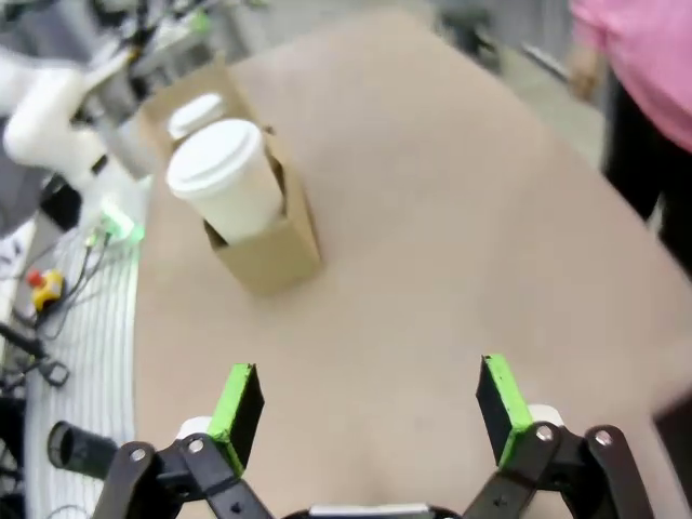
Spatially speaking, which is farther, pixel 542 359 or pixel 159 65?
pixel 159 65

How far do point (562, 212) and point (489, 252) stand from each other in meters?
0.10

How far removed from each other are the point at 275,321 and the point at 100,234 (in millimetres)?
631

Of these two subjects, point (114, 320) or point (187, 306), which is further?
point (114, 320)

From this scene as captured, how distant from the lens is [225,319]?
423mm

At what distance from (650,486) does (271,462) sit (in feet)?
1.07

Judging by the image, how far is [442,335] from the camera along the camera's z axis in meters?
0.34

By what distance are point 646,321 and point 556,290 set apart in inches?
3.73

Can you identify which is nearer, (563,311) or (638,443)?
(638,443)

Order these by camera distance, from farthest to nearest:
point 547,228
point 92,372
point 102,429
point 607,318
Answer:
point 92,372 → point 102,429 → point 547,228 → point 607,318

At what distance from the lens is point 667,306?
27.8cm

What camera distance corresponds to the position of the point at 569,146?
0.42 m

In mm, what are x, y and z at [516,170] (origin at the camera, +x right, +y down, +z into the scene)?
(197, -114, 420)

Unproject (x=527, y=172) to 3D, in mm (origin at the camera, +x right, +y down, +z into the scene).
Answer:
(208, -111, 413)

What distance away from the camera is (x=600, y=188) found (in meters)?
0.37

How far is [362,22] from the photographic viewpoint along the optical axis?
0.80m

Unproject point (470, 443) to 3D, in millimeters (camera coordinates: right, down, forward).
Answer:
(98, 139, 280)

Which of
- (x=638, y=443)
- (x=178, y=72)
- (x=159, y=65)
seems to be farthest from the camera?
(x=178, y=72)

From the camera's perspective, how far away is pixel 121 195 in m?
0.78

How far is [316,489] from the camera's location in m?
0.29

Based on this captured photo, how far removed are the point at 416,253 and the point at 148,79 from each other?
7.089 ft

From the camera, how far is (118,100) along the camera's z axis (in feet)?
6.59

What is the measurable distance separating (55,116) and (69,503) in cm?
72.4
